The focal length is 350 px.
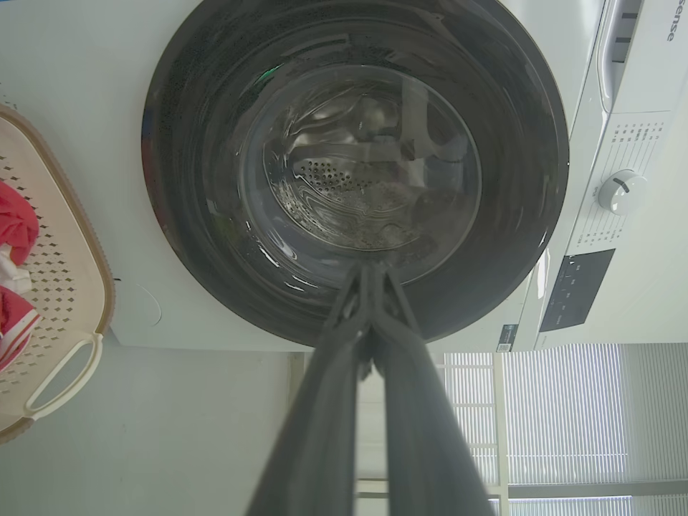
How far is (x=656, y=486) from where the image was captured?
4.790 ft

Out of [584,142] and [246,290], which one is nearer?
[584,142]

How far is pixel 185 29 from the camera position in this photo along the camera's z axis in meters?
0.34

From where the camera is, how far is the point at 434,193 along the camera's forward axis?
460 millimetres

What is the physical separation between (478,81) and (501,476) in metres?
1.98

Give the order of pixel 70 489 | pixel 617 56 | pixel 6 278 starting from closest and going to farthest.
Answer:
pixel 617 56 → pixel 6 278 → pixel 70 489

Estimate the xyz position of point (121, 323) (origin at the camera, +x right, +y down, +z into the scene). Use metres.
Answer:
(-0.386, 0.114, 0.654)

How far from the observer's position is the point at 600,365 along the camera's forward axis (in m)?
1.66

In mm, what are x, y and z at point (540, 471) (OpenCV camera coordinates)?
(970, 1068, 1646)

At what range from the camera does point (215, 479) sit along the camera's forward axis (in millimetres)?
1077

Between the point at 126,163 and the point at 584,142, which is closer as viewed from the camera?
the point at 584,142

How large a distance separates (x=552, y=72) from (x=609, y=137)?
115 millimetres

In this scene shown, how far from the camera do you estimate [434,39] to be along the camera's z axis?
1.057 feet

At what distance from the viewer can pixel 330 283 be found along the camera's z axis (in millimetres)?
546

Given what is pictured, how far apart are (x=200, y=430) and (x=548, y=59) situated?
1.12 metres

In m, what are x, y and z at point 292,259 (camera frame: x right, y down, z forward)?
(-0.076, 0.002, 0.537)

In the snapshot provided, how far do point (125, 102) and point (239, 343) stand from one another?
0.40 m

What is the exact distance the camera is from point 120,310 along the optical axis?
63.3 cm

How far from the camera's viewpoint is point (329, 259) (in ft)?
1.85

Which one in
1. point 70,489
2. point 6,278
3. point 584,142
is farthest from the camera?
point 70,489

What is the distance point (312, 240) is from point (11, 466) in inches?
20.62
